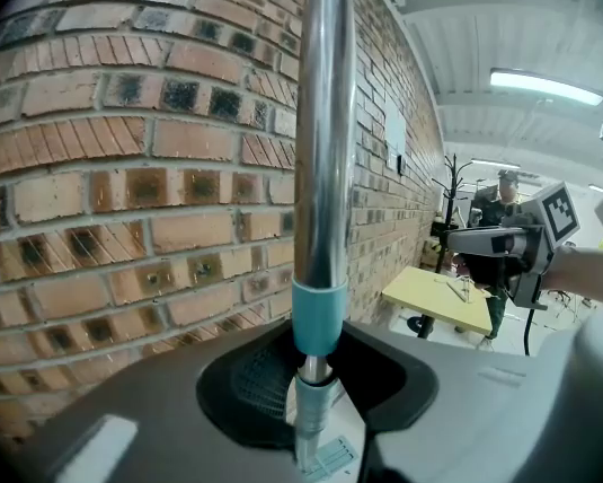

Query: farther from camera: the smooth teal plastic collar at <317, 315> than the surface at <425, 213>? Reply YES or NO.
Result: NO.
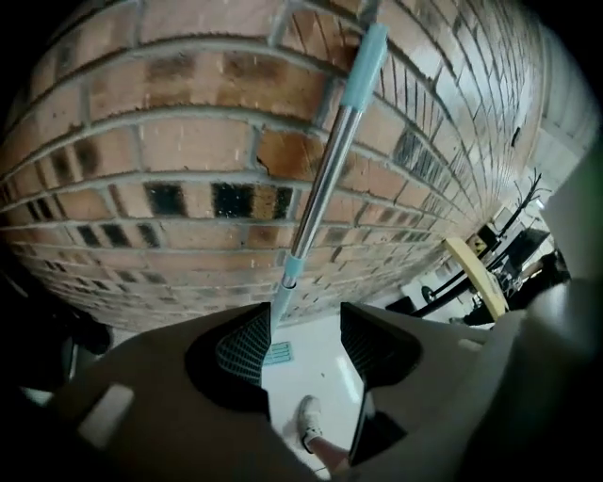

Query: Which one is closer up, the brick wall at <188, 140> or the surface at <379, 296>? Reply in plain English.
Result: Going with the brick wall at <188, 140>.
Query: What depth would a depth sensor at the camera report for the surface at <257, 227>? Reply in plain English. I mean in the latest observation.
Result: I'd say 194 mm.
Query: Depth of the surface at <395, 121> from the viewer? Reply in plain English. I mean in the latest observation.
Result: Close to 128 mm.
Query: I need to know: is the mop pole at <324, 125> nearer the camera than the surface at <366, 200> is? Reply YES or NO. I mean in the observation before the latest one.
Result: YES.
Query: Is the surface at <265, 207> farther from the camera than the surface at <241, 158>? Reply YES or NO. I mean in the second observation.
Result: YES.
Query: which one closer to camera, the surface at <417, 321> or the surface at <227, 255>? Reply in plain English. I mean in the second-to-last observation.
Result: Closer: the surface at <227, 255>
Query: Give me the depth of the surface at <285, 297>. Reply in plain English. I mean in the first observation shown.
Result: The surface at <285, 297> sits about 366 mm away.
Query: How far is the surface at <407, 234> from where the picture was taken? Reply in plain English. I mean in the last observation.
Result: About 372 mm.
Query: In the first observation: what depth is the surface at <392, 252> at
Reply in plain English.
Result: That's 879 mm.
